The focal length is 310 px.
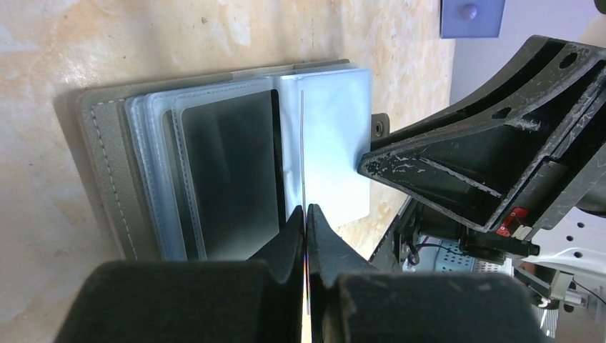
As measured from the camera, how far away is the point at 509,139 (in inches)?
6.31

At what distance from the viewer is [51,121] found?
8.2 centimetres

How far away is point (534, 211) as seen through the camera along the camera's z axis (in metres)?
0.164

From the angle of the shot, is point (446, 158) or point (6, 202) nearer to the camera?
point (6, 202)

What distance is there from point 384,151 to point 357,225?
5.22 inches

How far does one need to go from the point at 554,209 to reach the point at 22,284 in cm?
21.6

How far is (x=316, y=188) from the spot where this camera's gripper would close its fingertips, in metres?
0.027

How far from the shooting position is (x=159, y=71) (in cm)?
10.6

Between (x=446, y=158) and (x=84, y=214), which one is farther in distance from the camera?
(x=446, y=158)

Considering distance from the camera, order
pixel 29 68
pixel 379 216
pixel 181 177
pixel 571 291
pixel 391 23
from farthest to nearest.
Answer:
pixel 571 291, pixel 379 216, pixel 391 23, pixel 181 177, pixel 29 68

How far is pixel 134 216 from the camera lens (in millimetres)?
103

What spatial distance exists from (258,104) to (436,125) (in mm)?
110

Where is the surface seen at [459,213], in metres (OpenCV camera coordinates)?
(0.088, 0.024, 0.179)

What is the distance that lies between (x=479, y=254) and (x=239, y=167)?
1.276 ft

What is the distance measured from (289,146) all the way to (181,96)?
0.198 feet

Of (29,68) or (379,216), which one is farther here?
(379,216)

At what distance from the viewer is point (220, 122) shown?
0.122 m

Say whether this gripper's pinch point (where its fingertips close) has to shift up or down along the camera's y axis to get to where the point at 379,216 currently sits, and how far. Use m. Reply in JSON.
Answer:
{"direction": "down", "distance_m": 0.031}

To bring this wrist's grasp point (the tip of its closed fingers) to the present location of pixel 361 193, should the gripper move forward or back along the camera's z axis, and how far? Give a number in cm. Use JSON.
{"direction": "forward", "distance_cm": 5.4}

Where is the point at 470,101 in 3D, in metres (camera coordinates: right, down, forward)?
(0.096, -0.041, 0.181)

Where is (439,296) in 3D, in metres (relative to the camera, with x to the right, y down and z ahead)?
(0.013, 0.013, 0.031)

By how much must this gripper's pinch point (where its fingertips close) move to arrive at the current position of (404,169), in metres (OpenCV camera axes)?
(0.056, -0.020, 0.032)

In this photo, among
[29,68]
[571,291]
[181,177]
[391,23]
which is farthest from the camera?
[571,291]

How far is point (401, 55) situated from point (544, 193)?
8.32 inches

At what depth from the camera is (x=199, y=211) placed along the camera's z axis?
0.122 metres

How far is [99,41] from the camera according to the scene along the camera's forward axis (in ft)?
0.292

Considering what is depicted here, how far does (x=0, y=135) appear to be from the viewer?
0.075 m
